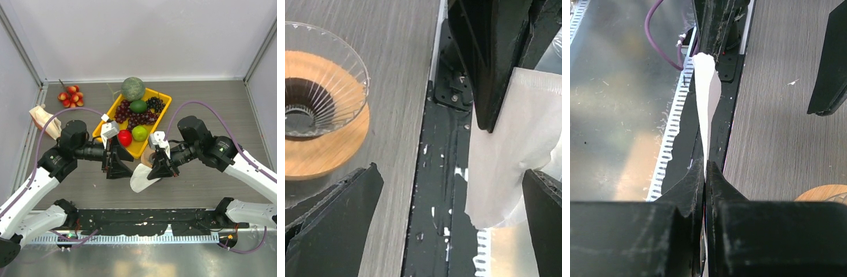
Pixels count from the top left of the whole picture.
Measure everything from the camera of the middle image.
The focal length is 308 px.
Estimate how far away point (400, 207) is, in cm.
41.1
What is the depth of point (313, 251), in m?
0.083
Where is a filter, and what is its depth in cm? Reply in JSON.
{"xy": [519, 144], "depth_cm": 15.6}
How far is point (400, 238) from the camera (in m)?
0.394
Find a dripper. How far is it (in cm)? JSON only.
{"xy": [294, 74], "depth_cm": 26.0}
